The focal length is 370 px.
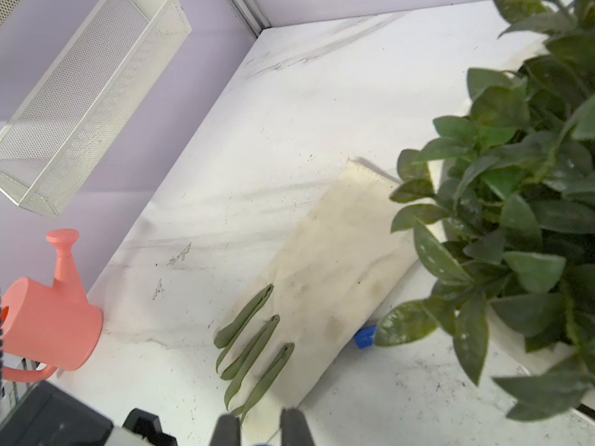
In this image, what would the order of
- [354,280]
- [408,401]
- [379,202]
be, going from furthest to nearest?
[379,202] → [354,280] → [408,401]

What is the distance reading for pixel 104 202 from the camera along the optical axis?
617mm

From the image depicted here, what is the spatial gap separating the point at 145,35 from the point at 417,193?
1.428 feet

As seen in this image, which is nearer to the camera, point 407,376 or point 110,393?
point 407,376

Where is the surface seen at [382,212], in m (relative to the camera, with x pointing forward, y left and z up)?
(0.355, -0.077, 0.010)

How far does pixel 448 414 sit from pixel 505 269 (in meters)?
0.172

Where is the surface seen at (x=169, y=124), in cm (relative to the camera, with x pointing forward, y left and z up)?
(66.0, 24.0, 17.2)

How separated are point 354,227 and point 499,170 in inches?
9.27

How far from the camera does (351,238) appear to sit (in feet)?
1.177

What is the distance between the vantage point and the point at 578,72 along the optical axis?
13.9cm

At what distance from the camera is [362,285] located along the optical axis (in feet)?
1.042

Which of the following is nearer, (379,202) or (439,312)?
(439,312)

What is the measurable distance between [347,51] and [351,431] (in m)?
0.436

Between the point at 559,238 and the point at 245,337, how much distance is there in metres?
0.284

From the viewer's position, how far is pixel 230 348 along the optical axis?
1.203 feet

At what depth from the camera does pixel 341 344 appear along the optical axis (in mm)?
304

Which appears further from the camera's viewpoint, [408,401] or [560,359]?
[408,401]

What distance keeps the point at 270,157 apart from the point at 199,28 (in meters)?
0.323

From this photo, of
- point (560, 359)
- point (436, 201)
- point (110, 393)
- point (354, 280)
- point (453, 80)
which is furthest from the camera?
point (110, 393)

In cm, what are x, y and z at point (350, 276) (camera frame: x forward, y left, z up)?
(33.1, -4.4, -4.4)

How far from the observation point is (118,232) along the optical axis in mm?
649

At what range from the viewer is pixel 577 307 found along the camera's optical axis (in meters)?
0.128

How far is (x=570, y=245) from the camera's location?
0.440 feet
